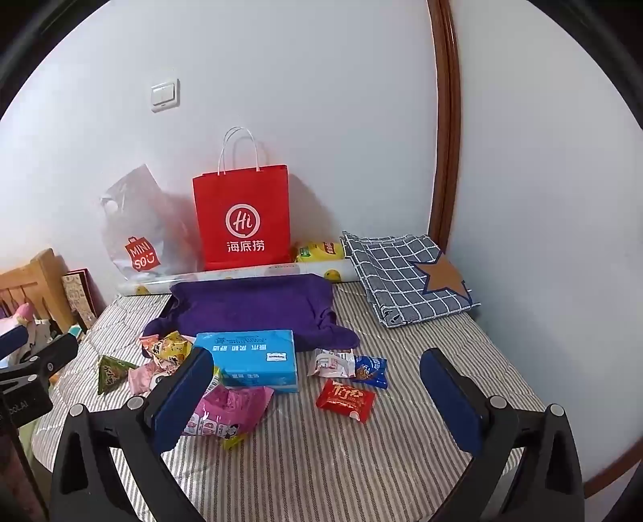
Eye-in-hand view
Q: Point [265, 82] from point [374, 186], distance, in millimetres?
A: 422 millimetres
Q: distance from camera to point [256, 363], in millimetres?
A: 307 millimetres
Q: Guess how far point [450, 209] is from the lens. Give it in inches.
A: 26.1 inches
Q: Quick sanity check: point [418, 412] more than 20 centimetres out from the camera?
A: yes
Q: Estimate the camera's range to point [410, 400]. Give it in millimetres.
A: 311 millimetres
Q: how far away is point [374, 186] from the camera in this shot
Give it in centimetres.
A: 66.2 centimetres
